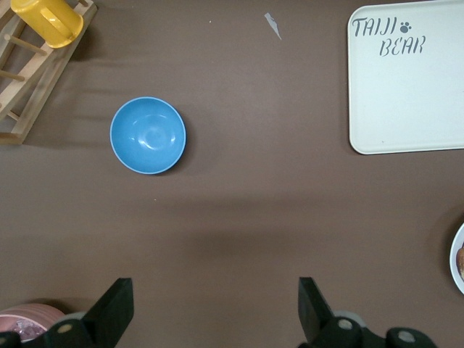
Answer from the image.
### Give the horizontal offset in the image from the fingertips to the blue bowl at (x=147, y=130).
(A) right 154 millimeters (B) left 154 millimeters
B

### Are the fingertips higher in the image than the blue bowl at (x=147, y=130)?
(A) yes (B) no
B

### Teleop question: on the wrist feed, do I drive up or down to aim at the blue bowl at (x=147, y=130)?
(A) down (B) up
B

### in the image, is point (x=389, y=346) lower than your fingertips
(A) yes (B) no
A

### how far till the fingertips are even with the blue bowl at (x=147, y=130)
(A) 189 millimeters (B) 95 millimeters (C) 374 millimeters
C

